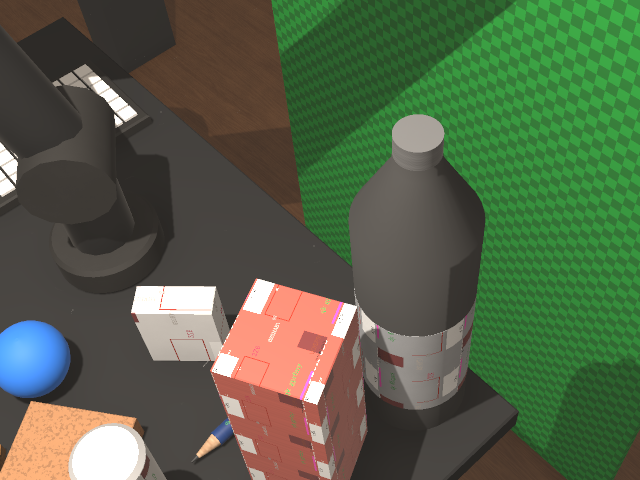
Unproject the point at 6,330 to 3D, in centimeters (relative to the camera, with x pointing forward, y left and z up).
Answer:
(73.8, 26.8, -7.7)

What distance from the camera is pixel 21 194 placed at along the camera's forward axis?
0.710 metres

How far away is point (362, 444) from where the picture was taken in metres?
0.713

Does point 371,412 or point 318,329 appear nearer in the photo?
point 318,329

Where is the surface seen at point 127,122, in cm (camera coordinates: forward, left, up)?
(94.2, 21.0, 12.8)

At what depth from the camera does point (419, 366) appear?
0.629 metres

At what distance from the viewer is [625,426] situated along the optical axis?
1263 millimetres

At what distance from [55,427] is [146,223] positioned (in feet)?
0.695

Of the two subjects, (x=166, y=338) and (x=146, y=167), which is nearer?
(x=166, y=338)

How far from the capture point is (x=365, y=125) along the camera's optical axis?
133.7 cm

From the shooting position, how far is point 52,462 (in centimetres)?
69.6

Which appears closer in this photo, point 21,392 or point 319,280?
point 21,392

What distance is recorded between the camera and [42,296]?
830 millimetres

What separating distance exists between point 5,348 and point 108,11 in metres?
1.538

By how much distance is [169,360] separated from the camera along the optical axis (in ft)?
2.545

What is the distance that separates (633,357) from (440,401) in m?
0.558

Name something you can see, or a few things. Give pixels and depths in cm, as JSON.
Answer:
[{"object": "box", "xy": [180, 322], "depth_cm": 72.0}]

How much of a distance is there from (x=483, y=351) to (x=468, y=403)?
2.542ft
